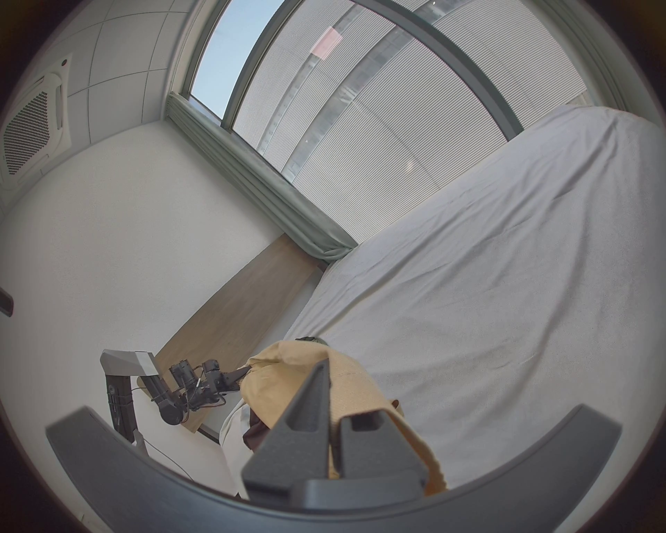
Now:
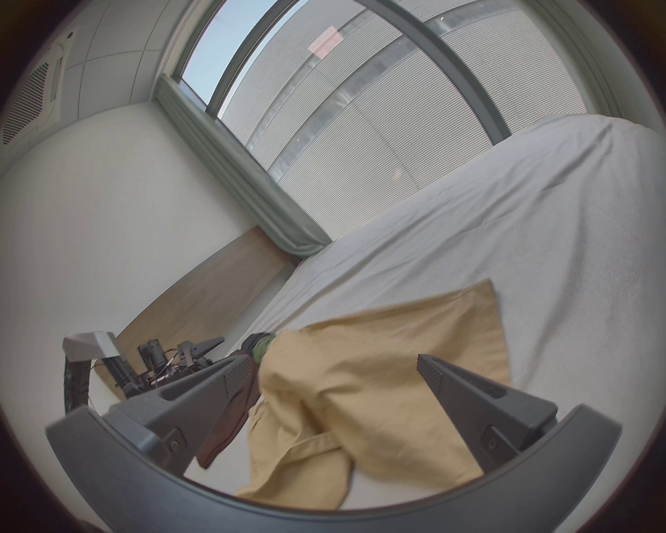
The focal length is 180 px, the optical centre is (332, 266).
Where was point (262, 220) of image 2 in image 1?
[288, 228]
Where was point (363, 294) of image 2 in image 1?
[402, 298]
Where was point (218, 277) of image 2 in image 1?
[253, 286]
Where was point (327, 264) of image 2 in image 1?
[358, 268]
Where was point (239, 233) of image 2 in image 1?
[268, 242]
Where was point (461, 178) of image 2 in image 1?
[480, 179]
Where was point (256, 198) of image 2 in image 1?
[281, 208]
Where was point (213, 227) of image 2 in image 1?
[242, 238]
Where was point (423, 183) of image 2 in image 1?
[442, 182]
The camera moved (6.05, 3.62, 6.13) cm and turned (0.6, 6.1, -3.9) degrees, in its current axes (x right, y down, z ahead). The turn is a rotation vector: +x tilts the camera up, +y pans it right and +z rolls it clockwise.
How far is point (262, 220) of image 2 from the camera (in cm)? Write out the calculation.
Same point in image 1: (288, 228)
Lens distortion: small
With the camera's turn undone = (288, 228) rotated by (-0.6, -6.1, 3.9) degrees = (270, 225)
Disparity in x = 270 - 262 = 8 px, too small to triangulate
Depth by eye ~ 129.0 cm
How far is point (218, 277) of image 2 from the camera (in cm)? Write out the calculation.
Same point in image 1: (253, 286)
Lens distortion: too large to triangulate
Depth by eye ~ 99.2 cm
